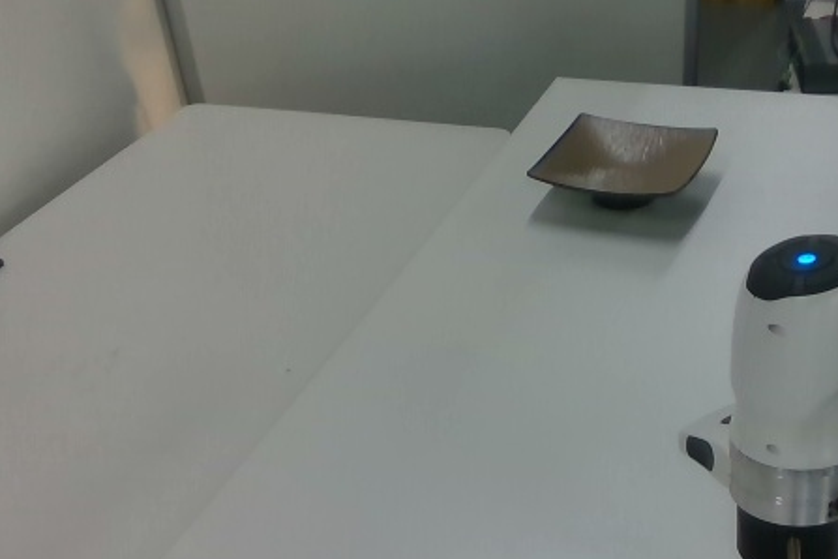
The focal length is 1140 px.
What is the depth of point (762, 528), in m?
0.77
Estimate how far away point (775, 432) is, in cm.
72.0
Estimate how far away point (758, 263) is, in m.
0.70
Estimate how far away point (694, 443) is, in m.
0.81
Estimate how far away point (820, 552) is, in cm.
77.1
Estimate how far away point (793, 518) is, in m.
0.75
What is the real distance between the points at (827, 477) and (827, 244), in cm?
14.8
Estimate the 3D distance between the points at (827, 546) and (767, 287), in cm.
19.8
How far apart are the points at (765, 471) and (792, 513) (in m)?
0.04
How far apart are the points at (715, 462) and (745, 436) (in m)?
0.06
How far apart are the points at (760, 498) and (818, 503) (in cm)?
3.7
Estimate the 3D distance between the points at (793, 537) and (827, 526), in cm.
2.4
